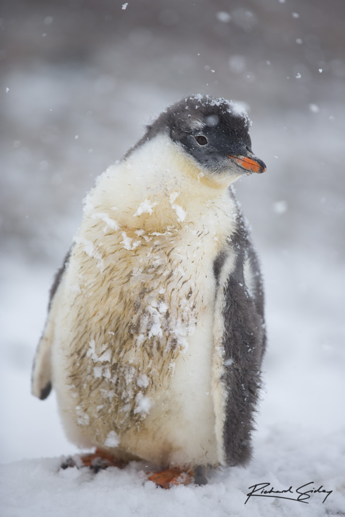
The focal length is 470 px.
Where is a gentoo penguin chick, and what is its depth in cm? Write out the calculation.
Location: (162, 300)
Edge pixels: (156, 480), (190, 98)
Span in pixels = sqrt((190 - 156)**2 + (480 - 98)**2) = 384 px
Physical span ~ 48.0 cm
Distance = focal length * physical span / span in pixels = 470 * 48.0 / 384 = 58.8 cm
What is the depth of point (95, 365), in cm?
60.7
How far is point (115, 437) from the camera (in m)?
0.635
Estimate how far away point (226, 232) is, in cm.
60.0
